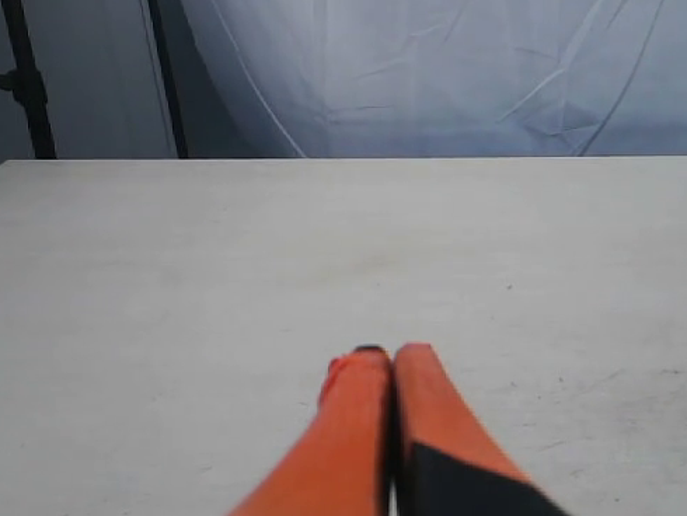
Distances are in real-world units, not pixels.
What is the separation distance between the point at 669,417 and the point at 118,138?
0.716 metres

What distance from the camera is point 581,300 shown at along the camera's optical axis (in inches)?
17.99

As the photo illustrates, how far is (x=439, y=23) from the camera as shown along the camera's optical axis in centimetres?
65.4

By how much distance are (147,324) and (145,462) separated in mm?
116

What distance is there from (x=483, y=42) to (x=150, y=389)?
453 millimetres

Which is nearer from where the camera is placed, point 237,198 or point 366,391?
point 366,391

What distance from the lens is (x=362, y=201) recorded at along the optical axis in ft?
1.938

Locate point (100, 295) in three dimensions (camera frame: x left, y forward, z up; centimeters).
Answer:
(16.7, 49.1, -2.5)

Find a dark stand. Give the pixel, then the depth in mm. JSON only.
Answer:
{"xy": [14, 35], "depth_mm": 716}

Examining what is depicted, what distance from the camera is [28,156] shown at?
0.886 meters

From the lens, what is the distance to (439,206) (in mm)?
577

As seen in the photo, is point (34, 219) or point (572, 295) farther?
point (34, 219)

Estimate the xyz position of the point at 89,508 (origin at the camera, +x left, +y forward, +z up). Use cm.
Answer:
(11.8, 34.0, -11.6)

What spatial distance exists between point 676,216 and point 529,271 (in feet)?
0.509

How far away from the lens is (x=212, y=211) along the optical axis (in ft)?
1.930

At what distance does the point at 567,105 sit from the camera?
2.248 feet

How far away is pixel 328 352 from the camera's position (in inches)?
16.68
